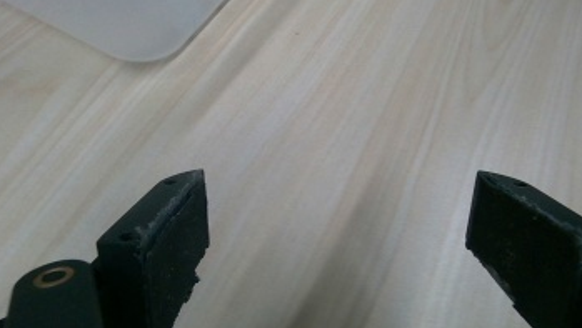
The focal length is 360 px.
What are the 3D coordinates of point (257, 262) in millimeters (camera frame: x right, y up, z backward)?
(-12, -37, -135)

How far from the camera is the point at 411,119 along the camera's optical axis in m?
0.168

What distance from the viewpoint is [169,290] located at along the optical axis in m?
0.074

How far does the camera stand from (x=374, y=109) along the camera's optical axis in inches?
6.66

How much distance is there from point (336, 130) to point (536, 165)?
9.5 cm

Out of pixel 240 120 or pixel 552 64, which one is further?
pixel 552 64

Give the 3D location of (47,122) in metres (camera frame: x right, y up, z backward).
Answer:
(-0.101, 0.017, -0.154)

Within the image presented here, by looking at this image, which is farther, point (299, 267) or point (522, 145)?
point (522, 145)

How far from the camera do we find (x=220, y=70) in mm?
172

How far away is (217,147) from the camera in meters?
0.155

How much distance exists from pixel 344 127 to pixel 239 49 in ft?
0.213

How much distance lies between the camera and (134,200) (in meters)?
0.142

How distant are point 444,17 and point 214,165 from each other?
0.497 ft

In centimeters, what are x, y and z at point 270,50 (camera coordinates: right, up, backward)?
(-1.0, 5.6, -18.0)

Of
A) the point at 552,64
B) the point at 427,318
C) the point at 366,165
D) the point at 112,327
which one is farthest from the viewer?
the point at 552,64

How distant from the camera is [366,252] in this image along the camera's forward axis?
14.0 cm

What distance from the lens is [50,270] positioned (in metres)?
0.065

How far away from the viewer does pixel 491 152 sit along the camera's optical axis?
16.4 cm

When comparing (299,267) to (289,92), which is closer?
(299,267)

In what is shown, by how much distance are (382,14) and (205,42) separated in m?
0.096

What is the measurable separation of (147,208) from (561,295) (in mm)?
82

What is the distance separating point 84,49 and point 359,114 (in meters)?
0.131

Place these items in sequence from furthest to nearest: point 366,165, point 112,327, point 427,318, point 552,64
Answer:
point 552,64 → point 366,165 → point 427,318 → point 112,327
